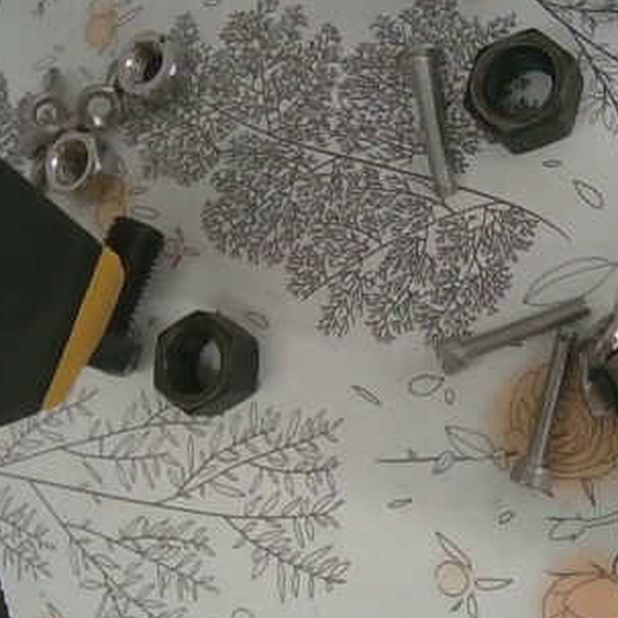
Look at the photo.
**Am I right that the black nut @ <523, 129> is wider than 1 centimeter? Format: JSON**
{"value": true}

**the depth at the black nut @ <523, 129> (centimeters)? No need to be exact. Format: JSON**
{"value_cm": 18}

